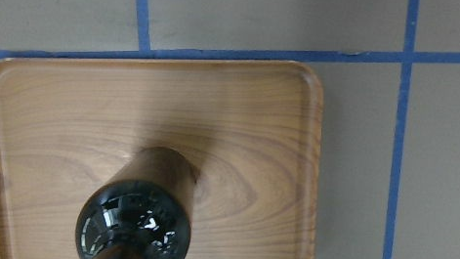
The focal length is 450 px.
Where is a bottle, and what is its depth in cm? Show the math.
Location: (133, 224)
Edge pixels: (75, 239), (185, 255)
Apparent size = √((185 - 75)² + (255 - 239)²) = 111 px
Physical size ≈ 7.0 cm
Depth = focal length · physical size / apparent size = 450 · 7.0 / 111 = 28.4 cm
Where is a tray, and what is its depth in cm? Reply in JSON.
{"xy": [66, 121], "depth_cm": 41.9}
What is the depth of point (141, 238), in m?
0.263
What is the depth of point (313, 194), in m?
0.448
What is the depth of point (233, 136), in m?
0.431
